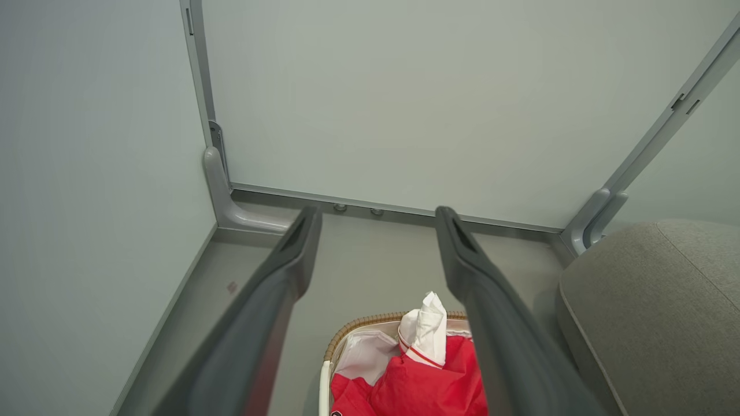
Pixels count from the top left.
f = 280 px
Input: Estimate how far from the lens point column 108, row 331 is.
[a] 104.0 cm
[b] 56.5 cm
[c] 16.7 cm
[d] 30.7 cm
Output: d
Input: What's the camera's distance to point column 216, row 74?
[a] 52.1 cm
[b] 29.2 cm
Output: a
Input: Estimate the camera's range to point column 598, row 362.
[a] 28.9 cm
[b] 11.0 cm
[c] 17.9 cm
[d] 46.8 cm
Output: d
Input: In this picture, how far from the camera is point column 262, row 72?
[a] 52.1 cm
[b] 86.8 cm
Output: a
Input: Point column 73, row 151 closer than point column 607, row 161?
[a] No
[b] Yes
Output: b
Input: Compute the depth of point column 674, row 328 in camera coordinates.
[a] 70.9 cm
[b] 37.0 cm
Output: b
